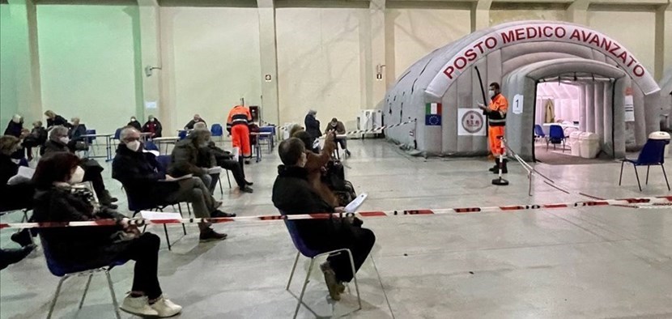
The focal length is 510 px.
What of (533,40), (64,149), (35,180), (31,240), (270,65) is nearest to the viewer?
(35,180)

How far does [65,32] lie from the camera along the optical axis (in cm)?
1791

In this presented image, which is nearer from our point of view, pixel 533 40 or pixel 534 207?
pixel 534 207

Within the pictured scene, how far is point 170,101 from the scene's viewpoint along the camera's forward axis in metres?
18.5

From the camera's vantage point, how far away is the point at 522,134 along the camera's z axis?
1057 centimetres

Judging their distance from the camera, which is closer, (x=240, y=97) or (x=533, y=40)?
(x=533, y=40)

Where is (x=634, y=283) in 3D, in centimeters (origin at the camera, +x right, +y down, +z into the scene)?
(202, 84, 343)

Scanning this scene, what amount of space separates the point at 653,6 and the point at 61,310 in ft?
76.4

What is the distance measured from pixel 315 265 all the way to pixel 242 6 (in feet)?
53.7

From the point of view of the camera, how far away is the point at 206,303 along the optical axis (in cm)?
326

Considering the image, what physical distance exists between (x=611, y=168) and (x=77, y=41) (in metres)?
17.1

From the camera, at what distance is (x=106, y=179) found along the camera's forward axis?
9664 millimetres

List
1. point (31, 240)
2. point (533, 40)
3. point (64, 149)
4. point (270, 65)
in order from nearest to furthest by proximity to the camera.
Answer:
point (31, 240) → point (64, 149) → point (533, 40) → point (270, 65)

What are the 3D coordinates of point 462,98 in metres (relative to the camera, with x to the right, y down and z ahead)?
(2.90, -1.40, 11.59)

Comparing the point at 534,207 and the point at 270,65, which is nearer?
the point at 534,207

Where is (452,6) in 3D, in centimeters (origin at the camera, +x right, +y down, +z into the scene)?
(449, -586, 1944)

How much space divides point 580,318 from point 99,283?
3.21 metres

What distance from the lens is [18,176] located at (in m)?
4.56

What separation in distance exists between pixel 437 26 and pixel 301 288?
17446mm

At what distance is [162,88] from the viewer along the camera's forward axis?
59.9 feet

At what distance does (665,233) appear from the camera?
15.4 feet

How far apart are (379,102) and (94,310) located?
655 inches

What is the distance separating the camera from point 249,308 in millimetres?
3170
